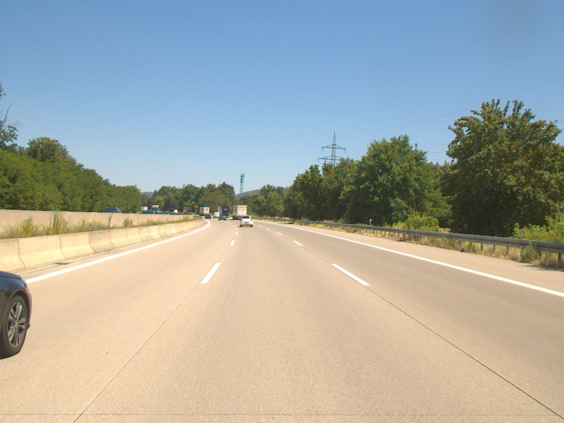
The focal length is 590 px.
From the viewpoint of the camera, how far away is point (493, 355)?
658 centimetres

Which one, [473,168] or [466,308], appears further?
[473,168]

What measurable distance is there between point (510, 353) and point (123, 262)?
47.8 ft

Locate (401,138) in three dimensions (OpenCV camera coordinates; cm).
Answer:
(1420, -824, 7020)

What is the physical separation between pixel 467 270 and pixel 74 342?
42.2ft

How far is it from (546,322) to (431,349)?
2.99 metres

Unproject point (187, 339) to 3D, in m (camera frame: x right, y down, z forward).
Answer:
(-1.19, 1.54, 7.41)

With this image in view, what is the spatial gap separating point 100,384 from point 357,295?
679 cm

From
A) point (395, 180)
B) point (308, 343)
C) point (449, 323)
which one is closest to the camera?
point (308, 343)

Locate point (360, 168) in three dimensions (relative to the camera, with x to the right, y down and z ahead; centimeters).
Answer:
(984, -511, 7458)

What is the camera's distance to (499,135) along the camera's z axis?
3516 cm

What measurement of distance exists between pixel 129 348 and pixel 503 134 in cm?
3162

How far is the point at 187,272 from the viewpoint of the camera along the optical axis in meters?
16.0

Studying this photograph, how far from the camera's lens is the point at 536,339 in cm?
759

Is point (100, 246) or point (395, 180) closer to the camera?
point (100, 246)

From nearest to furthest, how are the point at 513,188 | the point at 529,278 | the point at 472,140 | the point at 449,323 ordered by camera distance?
the point at 449,323
the point at 529,278
the point at 513,188
the point at 472,140

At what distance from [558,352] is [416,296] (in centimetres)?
460

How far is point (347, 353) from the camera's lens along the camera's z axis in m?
6.65

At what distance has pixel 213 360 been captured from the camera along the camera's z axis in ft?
20.6

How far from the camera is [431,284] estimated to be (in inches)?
531

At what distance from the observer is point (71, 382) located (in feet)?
17.8

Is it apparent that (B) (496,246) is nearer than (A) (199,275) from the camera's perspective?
No

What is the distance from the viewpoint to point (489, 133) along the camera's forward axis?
3611 cm
